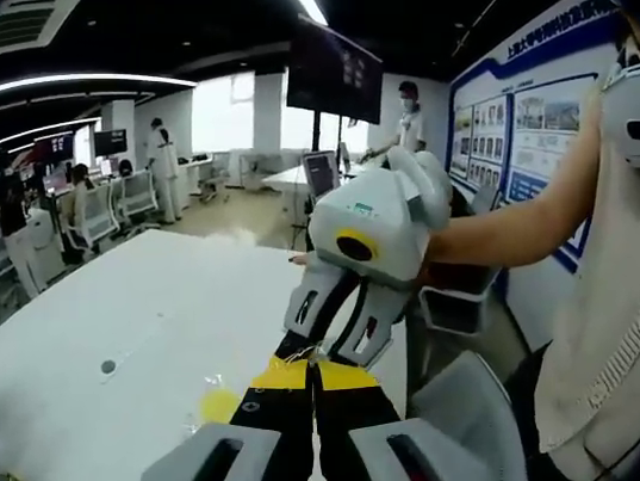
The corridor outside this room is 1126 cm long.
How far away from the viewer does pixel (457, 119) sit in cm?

~339 centimeters

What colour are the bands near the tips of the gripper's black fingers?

Yellow

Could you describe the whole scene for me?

A grey and white gripper device is held over a white table, with its fingers touching those of the gripper at the bottom of the view. A person's arm reaches in from the right, next to a wall covered with blue and white display panels. Further back are other people, chairs, desks, screens and bright windows.

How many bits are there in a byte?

Eight

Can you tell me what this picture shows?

It shows two grippers meeting tip to tip over a white table in an office-like room, with a person's arm reaching in from the right.

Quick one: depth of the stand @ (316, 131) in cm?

~103 centimeters

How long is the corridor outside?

1126 cm

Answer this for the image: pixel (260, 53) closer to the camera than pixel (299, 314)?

No

